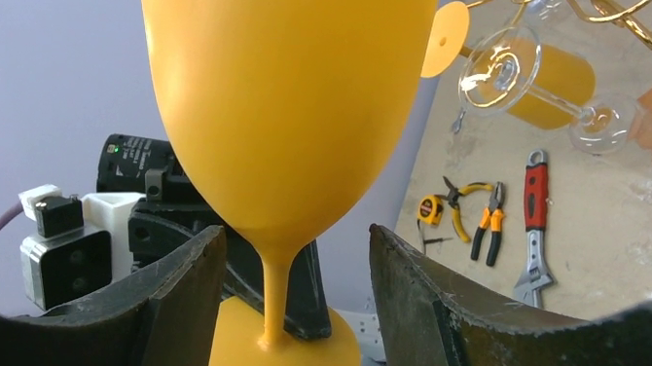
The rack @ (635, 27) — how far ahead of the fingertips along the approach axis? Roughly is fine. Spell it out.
twenty-eight centimetres

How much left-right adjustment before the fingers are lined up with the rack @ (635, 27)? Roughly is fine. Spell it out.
thirty-two centimetres right

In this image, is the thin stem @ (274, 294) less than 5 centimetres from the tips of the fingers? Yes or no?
yes

